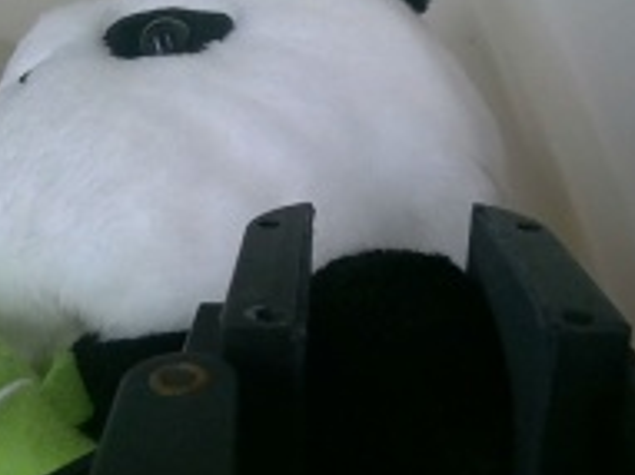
camera-to-panda @ (181, 144) distance (centimetres) ... 12
the spot at pixel (613, 333) depth (centimetres) ... 7
range to the spot at pixel (556, 24) (centimetres) ... 23
the spot at pixel (54, 264) to the spot at pixel (616, 406) depth separation (centimetres) ... 4
sensor-to-spot at pixel (337, 190) distance (centimetres) ... 12
the spot at pixel (616, 406) ↔ the panda @ (181, 144) distance (centimetres) ... 8
depth at the spot at pixel (453, 470) (centimetres) ... 8
estimated depth of the spot at pixel (267, 290) (centimetres) ... 8
